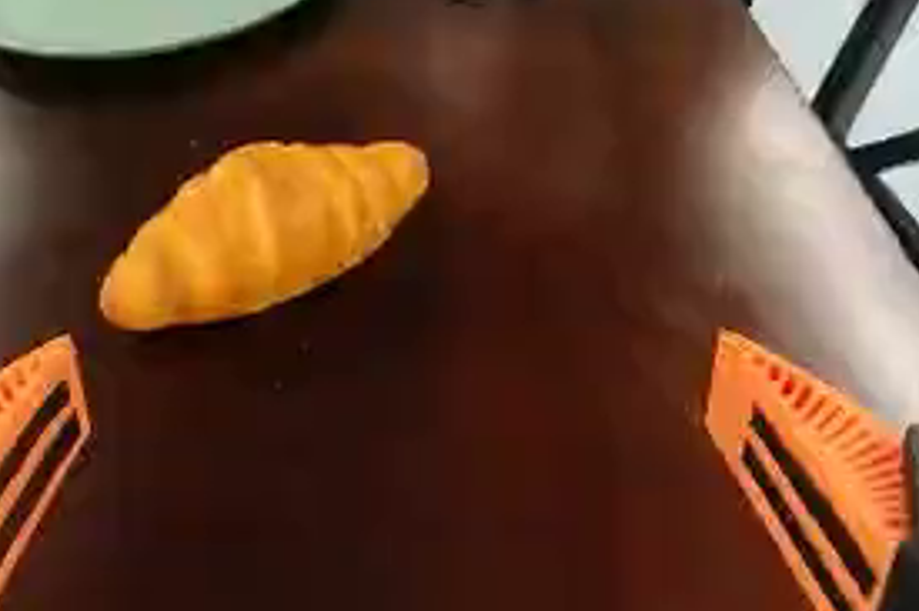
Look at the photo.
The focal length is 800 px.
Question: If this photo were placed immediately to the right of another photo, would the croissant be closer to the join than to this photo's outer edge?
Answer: yes

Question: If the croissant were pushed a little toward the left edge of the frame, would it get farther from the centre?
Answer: yes

